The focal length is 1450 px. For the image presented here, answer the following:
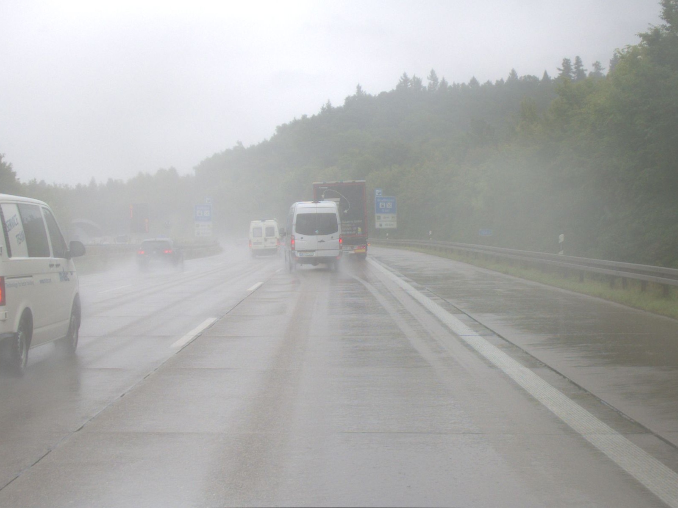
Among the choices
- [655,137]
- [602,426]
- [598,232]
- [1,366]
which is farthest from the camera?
[598,232]

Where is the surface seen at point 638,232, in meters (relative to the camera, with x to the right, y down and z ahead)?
(10.18, -0.73, 49.39)

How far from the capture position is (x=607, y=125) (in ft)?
190

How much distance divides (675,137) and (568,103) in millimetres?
19691

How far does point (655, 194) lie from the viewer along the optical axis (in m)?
46.5

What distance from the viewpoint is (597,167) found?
55.5m

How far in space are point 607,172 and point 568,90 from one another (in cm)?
1022

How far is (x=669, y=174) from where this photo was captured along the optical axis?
149ft

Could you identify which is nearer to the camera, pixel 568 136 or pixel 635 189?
pixel 635 189

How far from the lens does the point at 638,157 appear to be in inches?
1981

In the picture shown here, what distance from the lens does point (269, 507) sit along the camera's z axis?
7.72 m

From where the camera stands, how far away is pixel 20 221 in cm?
1294

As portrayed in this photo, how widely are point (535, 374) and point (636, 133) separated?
36.1 meters

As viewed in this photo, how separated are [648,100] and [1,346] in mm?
39235

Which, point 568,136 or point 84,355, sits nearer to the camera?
point 84,355

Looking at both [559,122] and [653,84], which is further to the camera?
[559,122]

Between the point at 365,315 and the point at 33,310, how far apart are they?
56401 mm

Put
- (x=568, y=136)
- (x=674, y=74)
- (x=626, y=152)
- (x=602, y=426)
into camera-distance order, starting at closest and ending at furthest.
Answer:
1. (x=602, y=426)
2. (x=674, y=74)
3. (x=626, y=152)
4. (x=568, y=136)

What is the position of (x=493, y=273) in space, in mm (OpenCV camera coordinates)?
(6757, 856, 63538)

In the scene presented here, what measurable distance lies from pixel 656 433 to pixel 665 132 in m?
38.5

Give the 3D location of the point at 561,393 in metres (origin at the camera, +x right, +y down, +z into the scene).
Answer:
(2.04, 1.27, 13.31)

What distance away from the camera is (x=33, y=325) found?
1463 cm

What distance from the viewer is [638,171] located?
49753 millimetres
